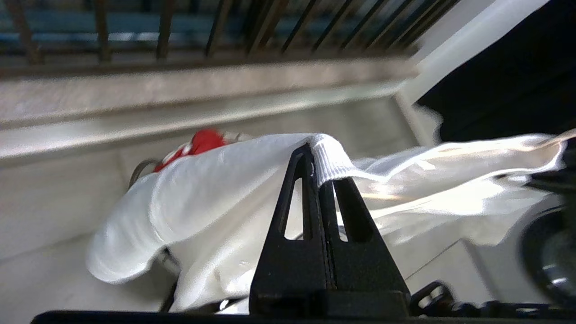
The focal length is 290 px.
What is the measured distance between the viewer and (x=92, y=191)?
88.6 cm

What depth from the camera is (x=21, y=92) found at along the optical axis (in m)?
0.67

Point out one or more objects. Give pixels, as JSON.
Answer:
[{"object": "ribbed collar", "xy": [330, 157]}]

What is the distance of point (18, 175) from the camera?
2.739 feet

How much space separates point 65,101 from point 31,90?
6.8 cm

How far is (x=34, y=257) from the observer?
76.9 cm

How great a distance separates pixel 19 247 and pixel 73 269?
0.473ft

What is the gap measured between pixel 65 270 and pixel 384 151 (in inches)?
52.46

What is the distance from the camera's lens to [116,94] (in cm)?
76.9

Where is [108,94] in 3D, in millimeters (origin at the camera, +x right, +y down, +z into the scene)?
(-472, -182, 761)

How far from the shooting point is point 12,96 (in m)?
0.66

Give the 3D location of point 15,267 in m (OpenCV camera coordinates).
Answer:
(-0.706, 0.271, 0.747)

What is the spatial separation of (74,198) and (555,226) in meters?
1.80

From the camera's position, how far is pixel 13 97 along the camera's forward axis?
664 mm

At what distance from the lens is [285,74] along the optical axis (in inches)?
40.81
